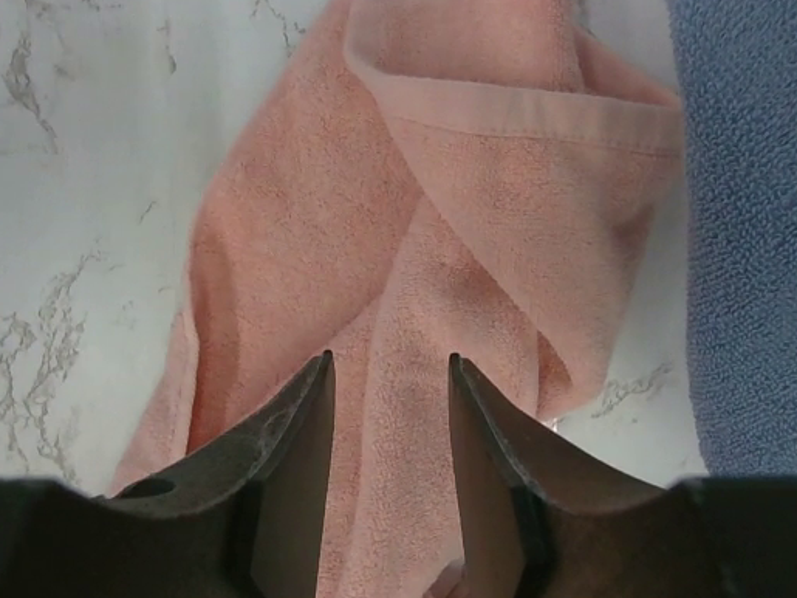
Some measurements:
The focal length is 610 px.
Would you say the pink towel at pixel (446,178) is left or right of the gripper? Answer: right
camera to the pink towel distance pls
Answer in inches. Digits only. Answer: 8.5
